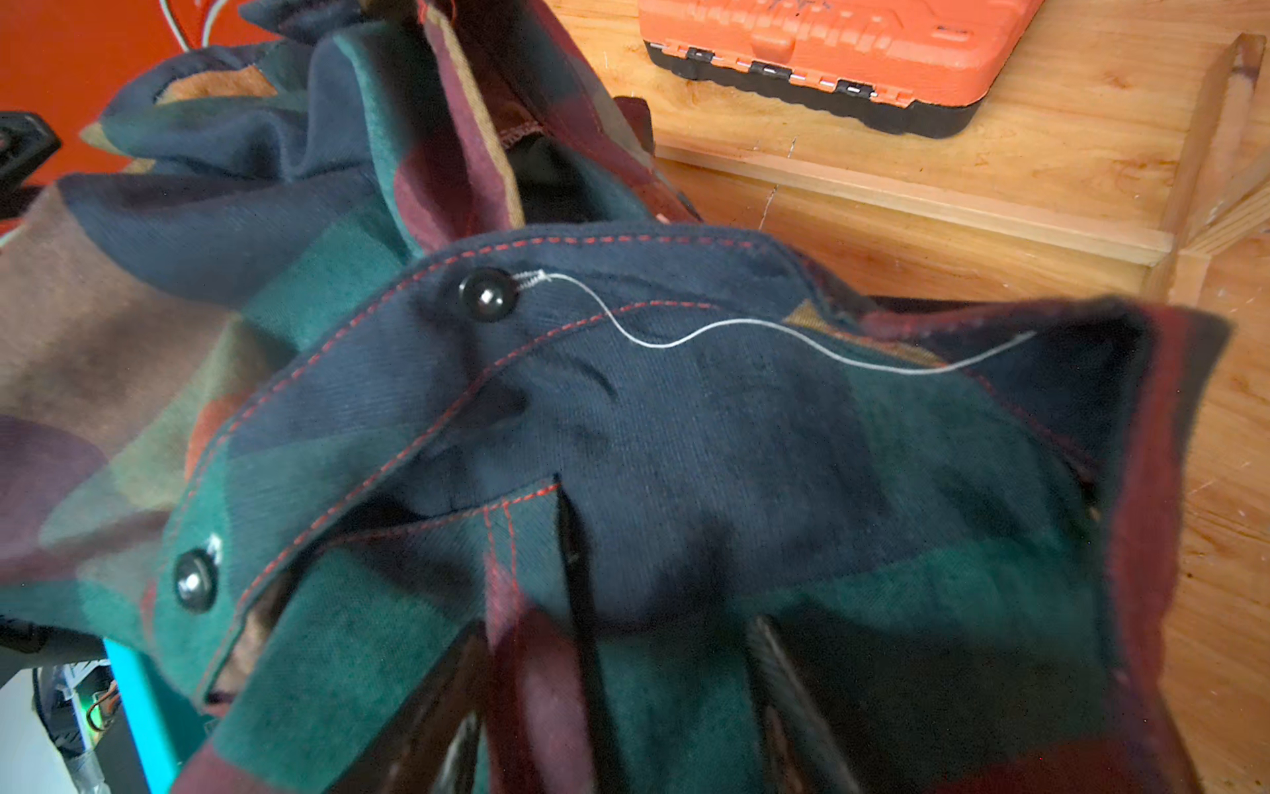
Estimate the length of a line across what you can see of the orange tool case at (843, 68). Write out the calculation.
Actual size ≈ 23.6 cm
Edges: (669, 68), (1000, 68)
Size in pixels = 1000 - 669 = 331 px
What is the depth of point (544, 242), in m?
0.092
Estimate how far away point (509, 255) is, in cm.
9.4
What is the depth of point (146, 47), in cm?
44.5
